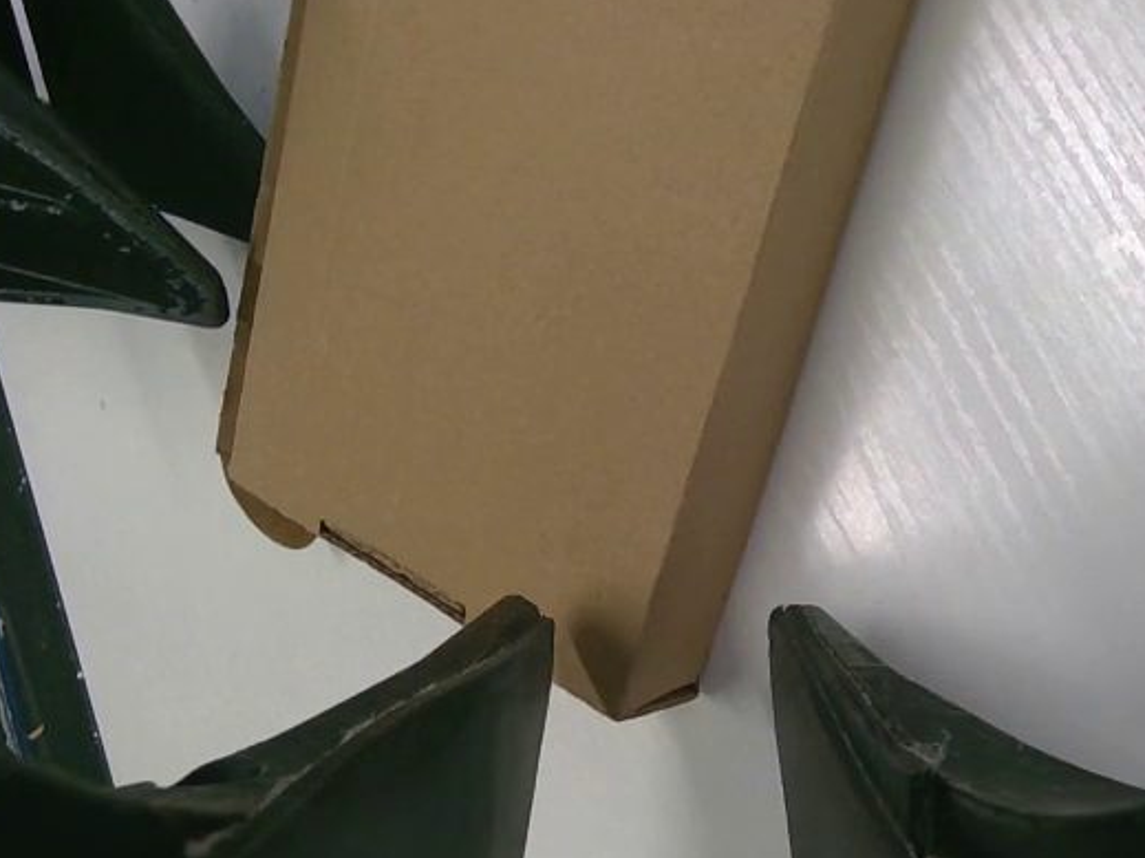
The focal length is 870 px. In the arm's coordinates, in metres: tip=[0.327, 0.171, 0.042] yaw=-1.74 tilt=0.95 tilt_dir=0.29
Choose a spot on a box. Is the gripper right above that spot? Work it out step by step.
Box: at (552, 212)
Spot straight below the gripper: (681, 611)
Gap right in the image ≈ -0.023 m
Gap up in the image ≈ 0.073 m
Image right, in the arm's axes = (cos(yaw), sin(yaw)) = (cos(-1.74), sin(-1.74)) = (-0.168, -0.986)
Image up, in the arm's axes = (-sin(yaw), cos(yaw)) = (0.986, -0.168)
Move = gap right × image right + gap up × image up = -0.023 × (-0.168, -0.986) + 0.073 × (0.986, -0.168) = (0.076, 0.010) m
New position = tip + move = (0.327, 0.171) + (0.076, 0.010) = (0.403, 0.181) m
Distance to move = √(0.076² + 0.010²) = 0.077 m
Lined up (within 0.02 m)? 0.077 ≥ 0.02, so no
